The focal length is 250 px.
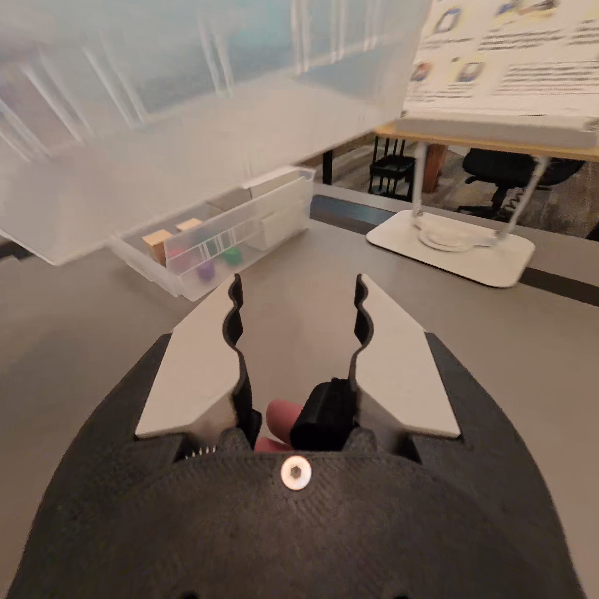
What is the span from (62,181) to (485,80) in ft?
1.414

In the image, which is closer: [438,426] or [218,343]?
[438,426]

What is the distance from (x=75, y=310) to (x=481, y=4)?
666 millimetres

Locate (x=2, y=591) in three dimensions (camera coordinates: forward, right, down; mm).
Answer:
(157, -186, 183)

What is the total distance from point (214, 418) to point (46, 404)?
30.4 centimetres

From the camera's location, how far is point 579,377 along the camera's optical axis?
23.7cm

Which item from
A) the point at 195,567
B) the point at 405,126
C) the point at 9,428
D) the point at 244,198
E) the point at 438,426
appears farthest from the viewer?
the point at 244,198

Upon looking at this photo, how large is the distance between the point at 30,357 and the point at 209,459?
0.385 metres

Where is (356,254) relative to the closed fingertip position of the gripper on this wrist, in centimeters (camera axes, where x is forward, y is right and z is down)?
(26.4, 9.3, -6.0)

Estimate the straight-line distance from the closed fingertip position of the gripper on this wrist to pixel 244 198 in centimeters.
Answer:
30.7

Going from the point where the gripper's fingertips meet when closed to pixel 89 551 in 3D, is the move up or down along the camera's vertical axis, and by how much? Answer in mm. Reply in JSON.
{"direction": "down", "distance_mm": 55}

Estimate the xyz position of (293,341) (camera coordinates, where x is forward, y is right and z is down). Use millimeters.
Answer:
(291, -7, 48)

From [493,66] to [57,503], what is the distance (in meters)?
0.487

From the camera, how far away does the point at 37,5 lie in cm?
8.8

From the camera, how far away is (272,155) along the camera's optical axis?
0.555ft

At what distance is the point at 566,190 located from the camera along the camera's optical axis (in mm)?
2369

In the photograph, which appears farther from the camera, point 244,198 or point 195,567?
point 244,198

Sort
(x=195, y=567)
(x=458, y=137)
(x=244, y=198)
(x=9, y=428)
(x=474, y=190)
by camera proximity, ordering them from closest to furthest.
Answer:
(x=195, y=567)
(x=9, y=428)
(x=458, y=137)
(x=244, y=198)
(x=474, y=190)

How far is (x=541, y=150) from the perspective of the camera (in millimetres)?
266

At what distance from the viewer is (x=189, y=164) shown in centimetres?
14.8

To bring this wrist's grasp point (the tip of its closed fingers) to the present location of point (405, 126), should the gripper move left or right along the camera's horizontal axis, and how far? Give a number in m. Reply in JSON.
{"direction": "right", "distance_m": 0.143}

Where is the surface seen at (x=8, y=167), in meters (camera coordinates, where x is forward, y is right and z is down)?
(0.113, -0.131, -0.060)

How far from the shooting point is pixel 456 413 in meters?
0.065

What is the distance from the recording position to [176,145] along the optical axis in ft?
0.454

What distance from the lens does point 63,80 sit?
4.04 inches

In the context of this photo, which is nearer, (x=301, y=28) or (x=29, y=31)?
(x=29, y=31)

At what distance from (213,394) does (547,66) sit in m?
0.447
